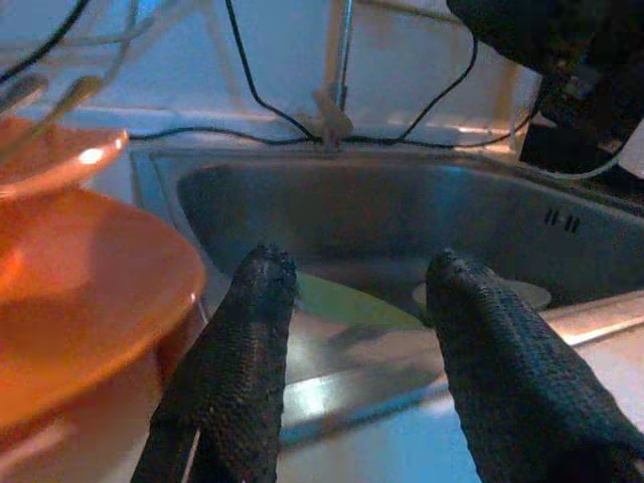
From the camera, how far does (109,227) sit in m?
0.21

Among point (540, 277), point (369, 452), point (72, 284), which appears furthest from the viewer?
point (540, 277)

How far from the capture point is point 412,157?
0.60 meters

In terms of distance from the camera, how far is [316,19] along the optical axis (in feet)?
1.72

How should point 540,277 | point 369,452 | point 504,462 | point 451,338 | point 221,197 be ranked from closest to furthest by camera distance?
1. point 504,462
2. point 451,338
3. point 369,452
4. point 221,197
5. point 540,277

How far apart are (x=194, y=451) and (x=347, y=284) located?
505mm

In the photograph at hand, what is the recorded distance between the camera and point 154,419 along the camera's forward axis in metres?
0.06

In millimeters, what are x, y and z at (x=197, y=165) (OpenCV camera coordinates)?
(-135, -80, 422)

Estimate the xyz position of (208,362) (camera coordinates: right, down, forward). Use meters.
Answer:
(-0.019, 0.019, 0.064)

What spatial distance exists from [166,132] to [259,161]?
122 millimetres

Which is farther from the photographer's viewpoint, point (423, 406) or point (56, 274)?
point (56, 274)

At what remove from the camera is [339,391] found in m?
0.13

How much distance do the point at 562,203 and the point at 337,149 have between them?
29.9 centimetres

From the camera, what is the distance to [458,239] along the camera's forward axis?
1.984 feet

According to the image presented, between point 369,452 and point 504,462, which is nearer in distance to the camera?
point 504,462

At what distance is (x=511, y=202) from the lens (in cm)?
56.6

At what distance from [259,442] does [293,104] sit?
54.8cm

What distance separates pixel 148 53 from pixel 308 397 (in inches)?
18.62

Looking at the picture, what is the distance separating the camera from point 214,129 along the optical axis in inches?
20.35

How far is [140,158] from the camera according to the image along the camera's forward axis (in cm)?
40.4

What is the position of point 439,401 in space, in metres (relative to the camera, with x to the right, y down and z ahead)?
(0.037, 0.052, 0.132)

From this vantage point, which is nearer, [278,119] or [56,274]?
[56,274]

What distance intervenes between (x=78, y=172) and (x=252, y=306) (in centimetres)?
11.9
